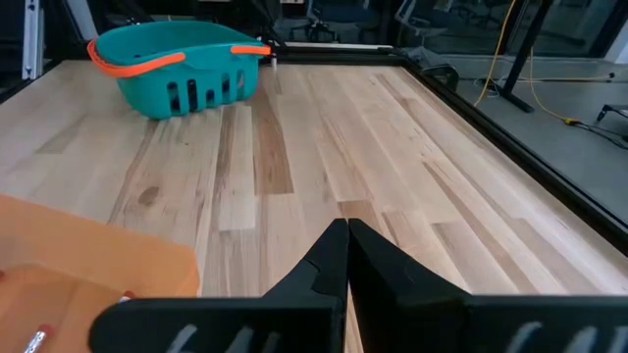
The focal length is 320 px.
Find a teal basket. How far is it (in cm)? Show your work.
Pixel: (182, 63)
Endpoints: (115, 76), (263, 55)
Size in the image = √((263 - 115)² + (76 - 55)²) = 149 px
Real size ≈ 20.6 cm
Depth = focal length · real size / size in the image = 320 · 20.6 / 149 = 44.2 cm
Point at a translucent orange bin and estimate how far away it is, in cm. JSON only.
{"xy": [75, 260], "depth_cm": 24.5}
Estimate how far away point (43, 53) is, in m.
0.587
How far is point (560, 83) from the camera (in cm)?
354.9
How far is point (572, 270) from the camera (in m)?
0.304
